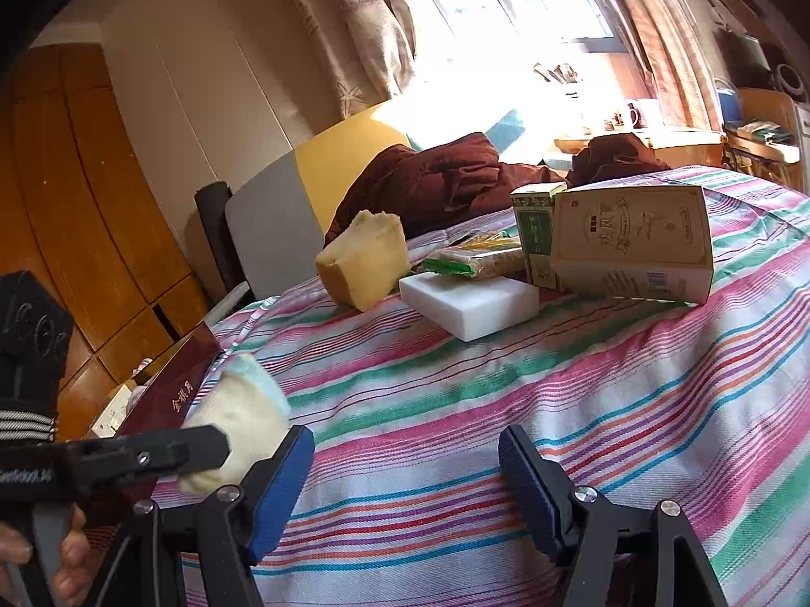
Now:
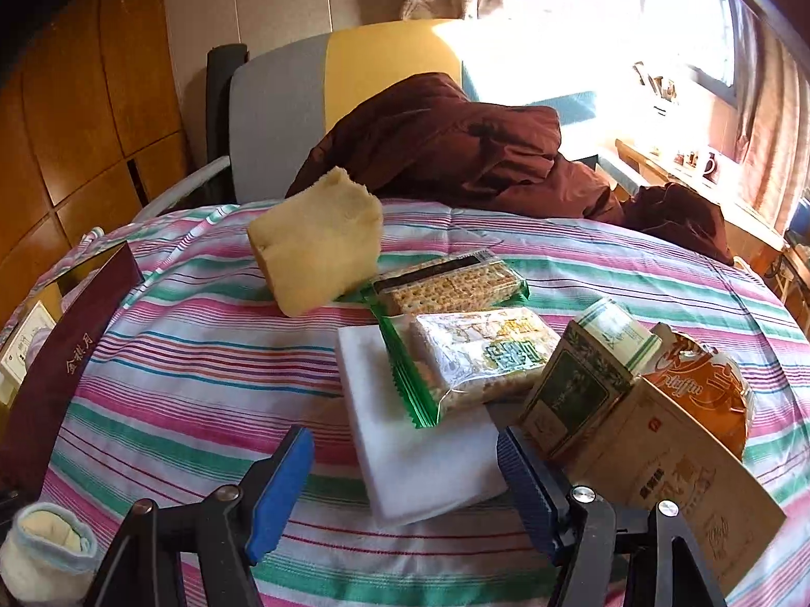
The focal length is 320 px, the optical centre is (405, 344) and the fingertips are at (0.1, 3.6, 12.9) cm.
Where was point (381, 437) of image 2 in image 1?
[446, 296]
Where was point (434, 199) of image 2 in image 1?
[429, 230]
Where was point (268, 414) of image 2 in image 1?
[367, 351]
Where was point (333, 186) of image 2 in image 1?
[362, 221]
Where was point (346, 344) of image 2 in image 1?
[408, 282]
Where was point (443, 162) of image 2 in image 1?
[424, 199]
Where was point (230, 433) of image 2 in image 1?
[343, 370]
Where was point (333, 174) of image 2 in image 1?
[359, 215]
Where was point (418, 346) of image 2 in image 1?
[450, 257]
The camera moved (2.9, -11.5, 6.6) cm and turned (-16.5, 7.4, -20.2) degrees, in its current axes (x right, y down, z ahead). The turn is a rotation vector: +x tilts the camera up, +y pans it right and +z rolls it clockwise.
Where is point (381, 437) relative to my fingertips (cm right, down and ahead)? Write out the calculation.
Same point in image 1: (446, 296)
Lens distortion: small
Without the rotation = (446, 296) rotated by (16.5, -7.4, 20.2) degrees = (439, 209)
Parallax in y = 209 - 437 = -228 px
Pixels from centre = 209 - 344 = -135 px
Depth = (focal length * move down - pixels from centre * move ahead) / parallax = (320 * (-11.5) - (-135) * 6.6) / (-228) = (-3680 - (-891)) / (-228) = -2789 / (-228) = 12.2 cm
Right of the camera ≈ -0.9 cm
Down from the camera ≈ 3.7 cm
From the fingertips = (right, down, depth) - fingertips = (-0.9, 3.7, 12.2) - (0.1, 3.6, 12.9) = (-1.0, 0.1, -0.7) cm
Would closing now pinch that exact spot? yes
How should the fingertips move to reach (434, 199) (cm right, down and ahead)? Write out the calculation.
Same point in image 1: (429, 230)
Lens distortion: small
Without the rotation = (429, 230) rotated by (16.5, -7.4, 20.2) degrees = (450, 126)
Parallax in y = 126 - 199 = -73 px
Pixels from centre = 126 - 344 = -218 px
Depth = (focal length * move down - pixels from centre * move ahead) / parallax = (320 * (-11.5) - (-218) * 6.6) / (-73) = (-3680 - (-1438.8)) / (-73) = -2241.2 / (-73) = 30.7 cm
Right of the camera ≈ 3.0 cm
Down from the camera ≈ -15.1 cm
From the fingertips = (right, down, depth) - fingertips = (3.0, -15.1, 30.7) - (0.1, 3.6, 12.9) = (2.9, -18.7, 17.8) cm
Would closing now pinch that exact spot? no
